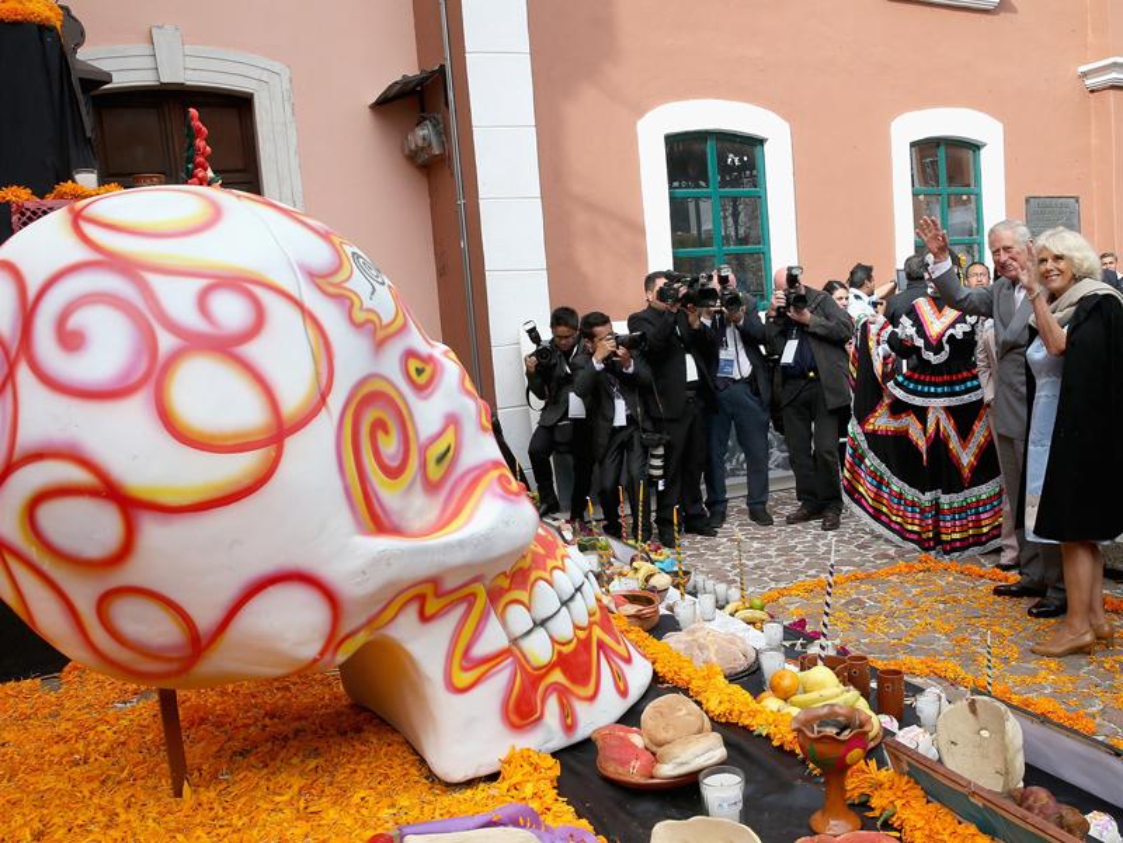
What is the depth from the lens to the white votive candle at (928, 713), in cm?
287.3
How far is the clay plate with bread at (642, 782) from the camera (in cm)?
255.9
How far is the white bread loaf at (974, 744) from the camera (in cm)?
238.1
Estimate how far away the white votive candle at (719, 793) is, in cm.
236.5
